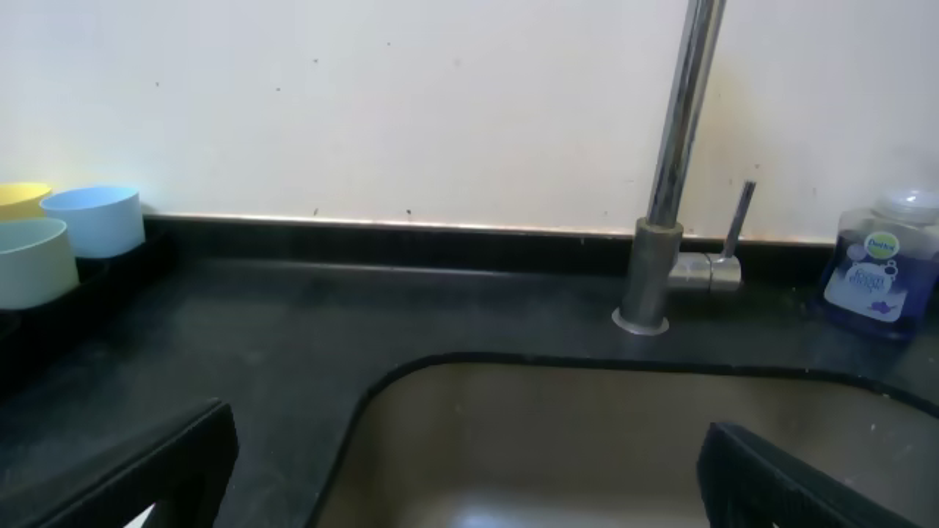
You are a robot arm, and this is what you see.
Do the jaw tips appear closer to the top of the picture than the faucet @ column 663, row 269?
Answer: No.
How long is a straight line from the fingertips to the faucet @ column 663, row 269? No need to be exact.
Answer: Around 339 millimeters.
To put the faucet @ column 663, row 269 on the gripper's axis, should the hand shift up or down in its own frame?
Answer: Down.
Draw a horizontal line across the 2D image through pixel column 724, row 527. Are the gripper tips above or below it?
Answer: Above.
